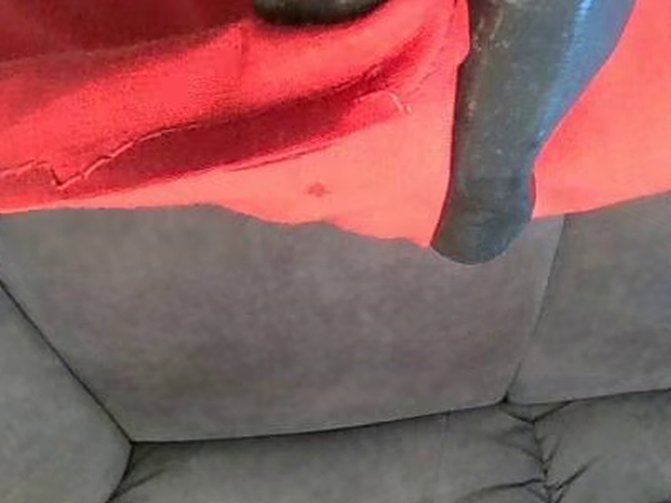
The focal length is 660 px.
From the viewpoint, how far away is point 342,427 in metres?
0.782

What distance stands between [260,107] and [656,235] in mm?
573

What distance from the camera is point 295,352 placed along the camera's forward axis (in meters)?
0.635

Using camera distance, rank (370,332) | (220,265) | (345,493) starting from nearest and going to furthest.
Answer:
(220,265), (370,332), (345,493)

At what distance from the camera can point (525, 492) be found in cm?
78.3

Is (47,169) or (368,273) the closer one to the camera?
(47,169)

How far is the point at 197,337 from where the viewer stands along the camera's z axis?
1.973 ft

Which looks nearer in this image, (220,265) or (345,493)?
(220,265)

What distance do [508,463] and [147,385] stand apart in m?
0.438

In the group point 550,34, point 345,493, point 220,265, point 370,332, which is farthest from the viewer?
point 345,493

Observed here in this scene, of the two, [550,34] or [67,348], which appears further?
[67,348]

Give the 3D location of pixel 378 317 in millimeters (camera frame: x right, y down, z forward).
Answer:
(40, 61, 607)

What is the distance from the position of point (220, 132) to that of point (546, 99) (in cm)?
3.1

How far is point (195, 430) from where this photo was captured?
0.757 meters

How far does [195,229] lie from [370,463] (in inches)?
15.97

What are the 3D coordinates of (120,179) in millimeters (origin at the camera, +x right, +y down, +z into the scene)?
(-21, -7, 64)

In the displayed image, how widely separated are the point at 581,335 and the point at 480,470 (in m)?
0.220

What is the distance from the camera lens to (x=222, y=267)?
1.758 feet

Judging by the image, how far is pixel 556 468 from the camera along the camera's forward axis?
79.4 cm

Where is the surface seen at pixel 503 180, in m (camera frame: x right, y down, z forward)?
(0.019, -0.008, 0.075)

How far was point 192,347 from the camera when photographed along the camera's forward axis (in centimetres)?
61.3

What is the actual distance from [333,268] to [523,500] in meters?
0.429

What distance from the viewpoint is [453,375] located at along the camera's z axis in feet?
2.370
